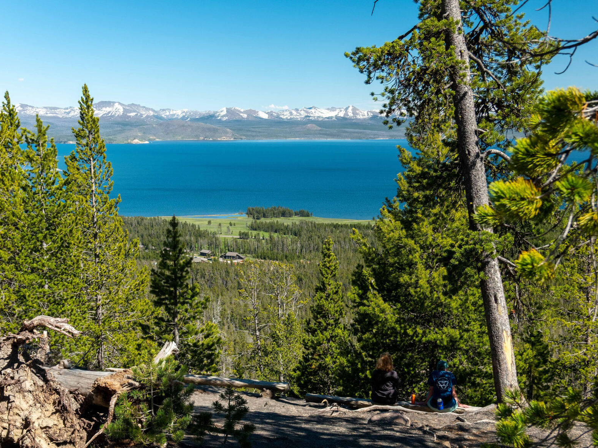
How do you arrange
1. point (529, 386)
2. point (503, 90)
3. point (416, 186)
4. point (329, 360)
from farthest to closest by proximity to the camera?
point (329, 360) → point (529, 386) → point (416, 186) → point (503, 90)

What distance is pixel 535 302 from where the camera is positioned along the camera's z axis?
10969mm

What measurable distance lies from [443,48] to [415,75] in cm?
75

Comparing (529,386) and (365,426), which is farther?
(529,386)

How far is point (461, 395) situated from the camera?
1277cm

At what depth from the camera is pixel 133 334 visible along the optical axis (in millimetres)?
17194

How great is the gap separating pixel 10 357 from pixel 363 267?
51.8 feet

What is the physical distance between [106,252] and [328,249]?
11.5m

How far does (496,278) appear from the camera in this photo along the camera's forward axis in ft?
20.0

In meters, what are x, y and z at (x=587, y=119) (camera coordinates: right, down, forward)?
(1.46, -0.53, 1.99)

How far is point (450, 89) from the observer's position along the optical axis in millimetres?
6218

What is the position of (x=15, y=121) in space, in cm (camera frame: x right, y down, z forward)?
(-1155, -420, 1525)

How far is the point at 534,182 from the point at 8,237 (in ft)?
54.8

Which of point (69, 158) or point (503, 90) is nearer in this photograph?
point (503, 90)

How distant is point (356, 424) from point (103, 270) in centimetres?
1436

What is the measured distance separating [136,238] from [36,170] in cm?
553

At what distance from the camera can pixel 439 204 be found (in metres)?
7.55

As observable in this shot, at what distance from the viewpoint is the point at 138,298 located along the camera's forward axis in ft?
61.3

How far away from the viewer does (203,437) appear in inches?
206

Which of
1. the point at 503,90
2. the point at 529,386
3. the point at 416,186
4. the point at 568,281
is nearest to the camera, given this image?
the point at 503,90

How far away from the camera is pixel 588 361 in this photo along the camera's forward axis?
14.9 m

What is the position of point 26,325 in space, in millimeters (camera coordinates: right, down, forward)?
(-3110, 1156, 4269)

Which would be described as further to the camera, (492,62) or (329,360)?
(329,360)
